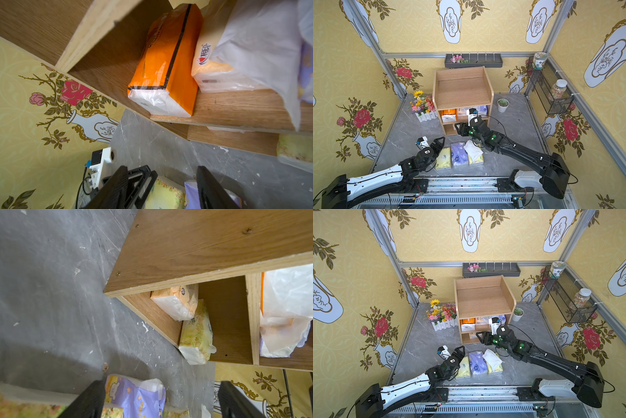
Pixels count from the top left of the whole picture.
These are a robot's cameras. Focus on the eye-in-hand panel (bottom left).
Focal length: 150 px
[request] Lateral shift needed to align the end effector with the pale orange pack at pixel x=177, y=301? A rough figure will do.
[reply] 0.03 metres right
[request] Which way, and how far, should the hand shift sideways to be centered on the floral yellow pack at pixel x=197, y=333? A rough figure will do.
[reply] 0.08 metres right
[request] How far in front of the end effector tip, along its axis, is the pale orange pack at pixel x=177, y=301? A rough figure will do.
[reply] 0.16 metres
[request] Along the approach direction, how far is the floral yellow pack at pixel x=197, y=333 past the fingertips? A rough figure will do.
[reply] 0.19 metres
